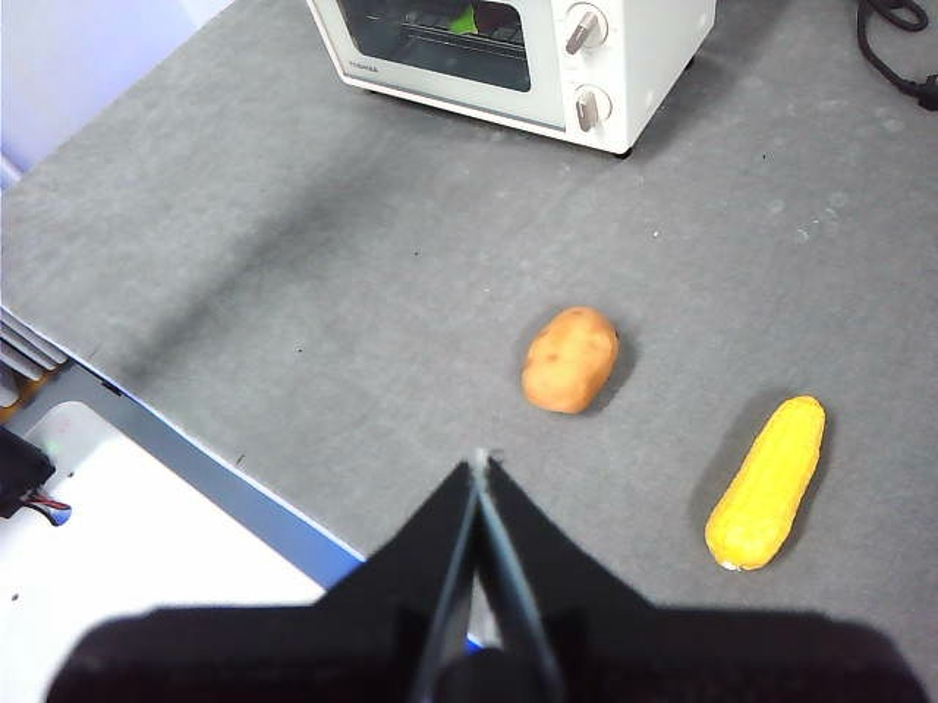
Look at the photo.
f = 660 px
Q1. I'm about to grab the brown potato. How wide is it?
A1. 2.5 inches.

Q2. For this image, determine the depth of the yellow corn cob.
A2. 16.5 inches.

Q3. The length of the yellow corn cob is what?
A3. 5.1 inches.

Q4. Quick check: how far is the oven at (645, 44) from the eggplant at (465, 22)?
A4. 6.4 inches.

